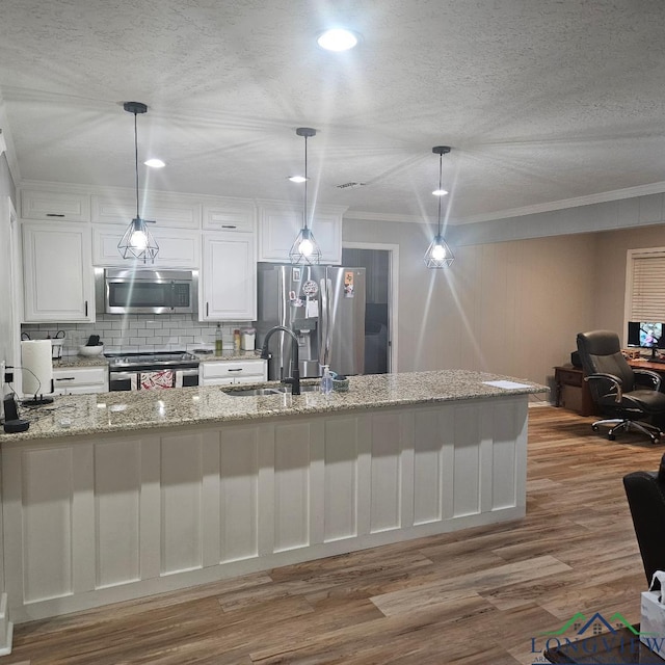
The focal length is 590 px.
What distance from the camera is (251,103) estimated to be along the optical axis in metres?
2.91

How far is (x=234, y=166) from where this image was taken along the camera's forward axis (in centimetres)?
431

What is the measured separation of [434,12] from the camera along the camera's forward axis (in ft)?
6.49

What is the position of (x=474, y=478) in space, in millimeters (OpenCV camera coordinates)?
(867, 892, 3588)

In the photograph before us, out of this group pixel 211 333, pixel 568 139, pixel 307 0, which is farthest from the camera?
pixel 211 333

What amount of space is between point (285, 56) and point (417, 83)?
2.09 ft

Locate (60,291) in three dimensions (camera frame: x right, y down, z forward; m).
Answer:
(-2.32, -0.35, 5.02)

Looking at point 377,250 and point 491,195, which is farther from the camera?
point 377,250

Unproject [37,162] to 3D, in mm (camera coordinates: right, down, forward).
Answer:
(-2095, -1208, 4176)

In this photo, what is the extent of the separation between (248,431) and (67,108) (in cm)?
187

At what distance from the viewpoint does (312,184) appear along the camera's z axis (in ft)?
16.3

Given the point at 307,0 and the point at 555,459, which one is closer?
the point at 307,0

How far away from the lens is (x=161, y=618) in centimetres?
256

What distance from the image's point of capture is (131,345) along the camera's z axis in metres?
5.61

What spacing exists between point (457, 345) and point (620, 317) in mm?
2119

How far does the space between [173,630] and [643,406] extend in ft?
16.0

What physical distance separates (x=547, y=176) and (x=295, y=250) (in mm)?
2336

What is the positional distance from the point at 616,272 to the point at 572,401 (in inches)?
70.7

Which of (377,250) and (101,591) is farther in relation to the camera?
(377,250)

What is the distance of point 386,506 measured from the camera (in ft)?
10.9

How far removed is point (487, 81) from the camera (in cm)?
260

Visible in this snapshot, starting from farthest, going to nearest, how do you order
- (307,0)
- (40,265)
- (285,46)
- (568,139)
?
1. (40,265)
2. (568,139)
3. (285,46)
4. (307,0)

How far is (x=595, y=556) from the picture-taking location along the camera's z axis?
3193 mm
